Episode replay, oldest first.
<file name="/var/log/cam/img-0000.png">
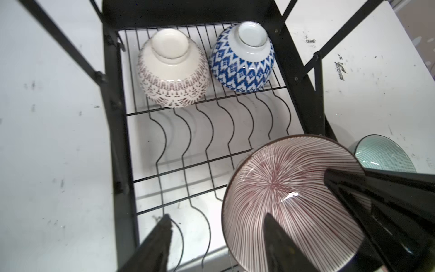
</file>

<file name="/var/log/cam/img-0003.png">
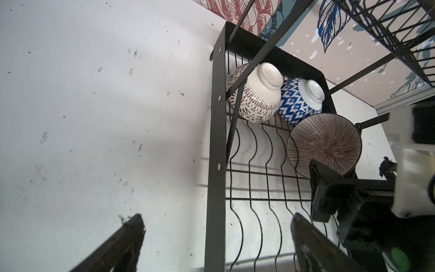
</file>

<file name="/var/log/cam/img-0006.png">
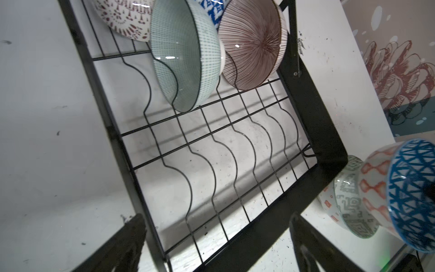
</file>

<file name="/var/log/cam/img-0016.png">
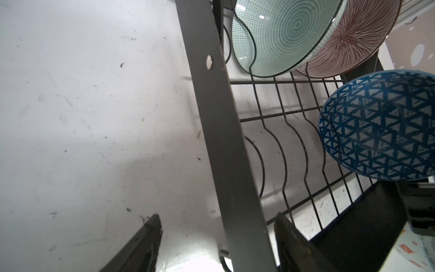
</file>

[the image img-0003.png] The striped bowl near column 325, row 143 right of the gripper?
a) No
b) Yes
b) Yes
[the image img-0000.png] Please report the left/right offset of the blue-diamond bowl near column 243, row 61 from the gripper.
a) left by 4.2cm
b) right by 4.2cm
b) right by 4.2cm
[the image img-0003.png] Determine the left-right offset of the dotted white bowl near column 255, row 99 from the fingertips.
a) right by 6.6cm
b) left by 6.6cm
a) right by 6.6cm
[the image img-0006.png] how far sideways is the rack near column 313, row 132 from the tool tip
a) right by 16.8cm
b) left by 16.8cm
a) right by 16.8cm
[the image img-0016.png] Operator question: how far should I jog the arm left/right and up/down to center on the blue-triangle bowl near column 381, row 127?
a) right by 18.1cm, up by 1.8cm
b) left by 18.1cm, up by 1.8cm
a) right by 18.1cm, up by 1.8cm
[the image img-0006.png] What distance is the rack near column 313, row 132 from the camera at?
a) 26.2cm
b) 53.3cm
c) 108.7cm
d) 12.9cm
a) 26.2cm
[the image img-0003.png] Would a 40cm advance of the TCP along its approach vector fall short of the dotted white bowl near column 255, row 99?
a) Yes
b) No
b) No
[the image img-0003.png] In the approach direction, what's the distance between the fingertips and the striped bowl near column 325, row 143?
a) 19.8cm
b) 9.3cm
a) 19.8cm
